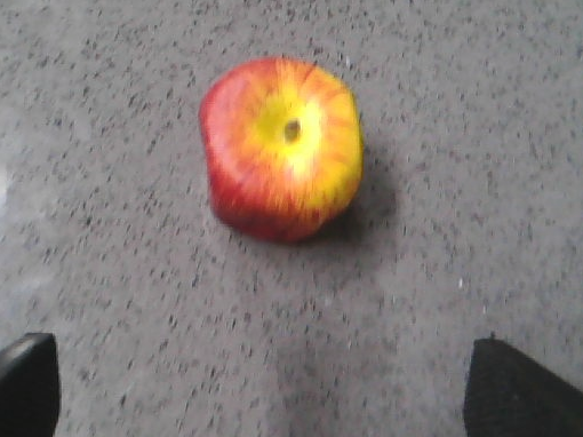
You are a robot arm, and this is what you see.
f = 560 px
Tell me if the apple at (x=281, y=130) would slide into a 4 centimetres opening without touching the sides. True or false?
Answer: False
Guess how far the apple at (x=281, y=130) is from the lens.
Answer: The camera is 214 millimetres from the apple at (x=281, y=130).
